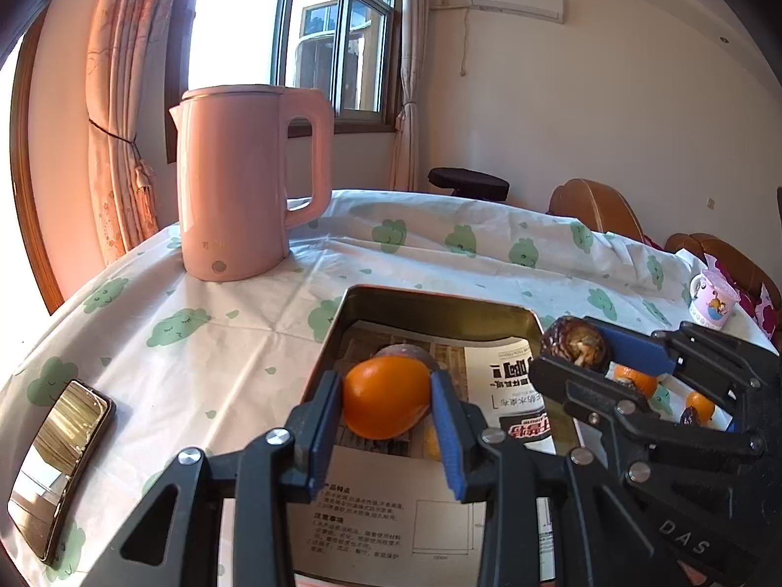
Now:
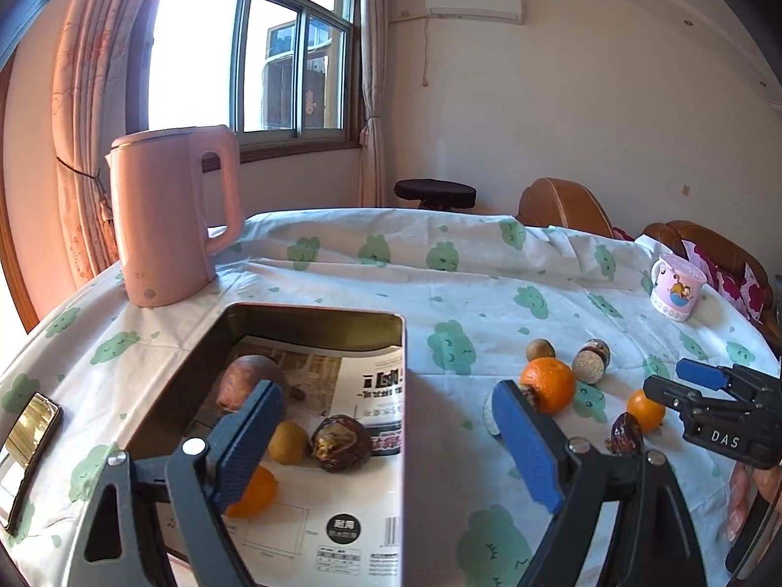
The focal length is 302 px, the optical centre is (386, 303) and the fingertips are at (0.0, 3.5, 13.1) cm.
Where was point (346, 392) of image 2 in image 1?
[479, 382]
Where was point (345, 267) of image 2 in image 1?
[436, 254]
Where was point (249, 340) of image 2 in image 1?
[363, 325]
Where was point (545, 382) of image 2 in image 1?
[638, 377]
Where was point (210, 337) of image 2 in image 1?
[339, 320]
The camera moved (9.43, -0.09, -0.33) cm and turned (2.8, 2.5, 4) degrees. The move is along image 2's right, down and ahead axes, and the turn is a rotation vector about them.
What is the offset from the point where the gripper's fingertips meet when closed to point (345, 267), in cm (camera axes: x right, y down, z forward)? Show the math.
Match in image 1: (436, 254)
Lens distortion: small
With the camera's turn undone = (436, 254) rotated by (-2.8, -2.5, -4) degrees = (419, 266)
Disparity in x = 419 - 345 = 74 px
Pixels from centre = 419 - 386 = 33 px
Depth = (focal length * move right - pixels from centre * move ahead) / disparity = (302 * 9.43 - 33 * (-0.33)) / 74 = (2847.86 - (-10.89)) / 74 = 2858.75 / 74 = 38.6 cm
Right of the camera = (x - centre x) * depth / focal length = (345 - 386) * 38.6 / 302 = -5.2 cm
Down from the camera = (y - centre y) * depth / focal length = (267 - 303) * 38.6 / 302 = -4.6 cm
From the fingertips = (right, down, depth) - fingertips = (-5.2, -4.6, 38.6) - (0.0, 3.5, 13.1) = (-5.2, -8.1, 25.5) cm
Would closing now pinch that exact spot? no
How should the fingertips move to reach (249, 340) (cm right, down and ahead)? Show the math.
Match in image 1: (363, 325)
Lens distortion: too large to triangulate
Estimated depth ≈ 25.1 cm
Right of the camera ≈ -12.3 cm
Down from the camera ≈ 3.4 cm
From the fingertips = (right, down, depth) - fingertips = (-12.3, 3.4, 25.1) - (0.0, 3.5, 13.1) = (-12.3, -0.1, 12.0) cm
Would closing now pinch that exact spot? no
